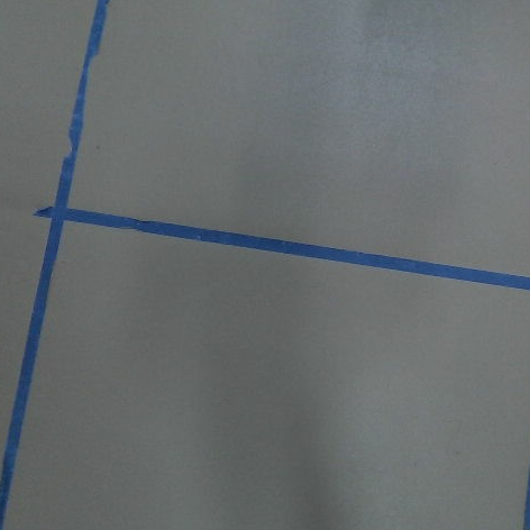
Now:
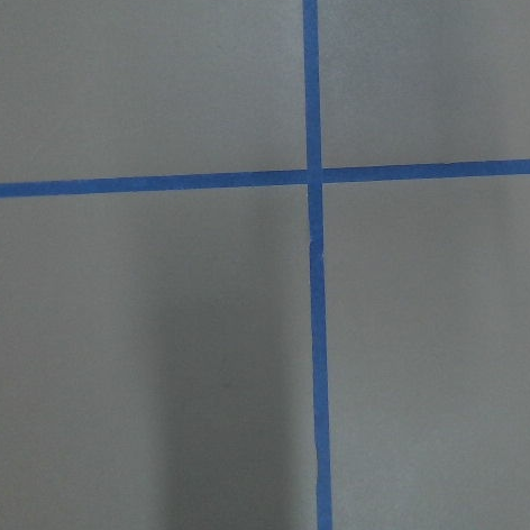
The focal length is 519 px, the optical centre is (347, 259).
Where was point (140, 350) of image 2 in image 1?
[384, 408]
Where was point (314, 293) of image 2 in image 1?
out of view
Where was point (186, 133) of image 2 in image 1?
[455, 229]
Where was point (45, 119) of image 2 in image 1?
[335, 193]
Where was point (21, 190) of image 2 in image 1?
[304, 249]
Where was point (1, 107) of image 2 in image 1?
[298, 174]
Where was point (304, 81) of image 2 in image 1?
out of view
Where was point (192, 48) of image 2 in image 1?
[471, 159]
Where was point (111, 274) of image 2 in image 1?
[370, 337]
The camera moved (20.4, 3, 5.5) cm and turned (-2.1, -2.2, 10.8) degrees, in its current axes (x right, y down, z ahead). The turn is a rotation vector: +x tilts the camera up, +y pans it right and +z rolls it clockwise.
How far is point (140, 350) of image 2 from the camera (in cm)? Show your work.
Match in image 1: (384, 408)
Lens distortion: small
With the camera's turn undone = (384, 408) rotated by (2.1, 2.2, -10.8) degrees = (429, 377)
Shift in x = 429 − 140 = 289 px
Pixels from centre = 429 − 347 = 82 px
Depth = (focal length × move right − pixels from centre × move ahead) ÷ shift = (519 × 20.4 − 82 × 5.5) ÷ 289 = (10587.6 − 451) ÷ 289 = 10136.6 ÷ 289 = 35.1 cm
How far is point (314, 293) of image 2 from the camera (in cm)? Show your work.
Match in image 1: out of view, so can't triangulate
Depth by eye ≈ 34.9 cm
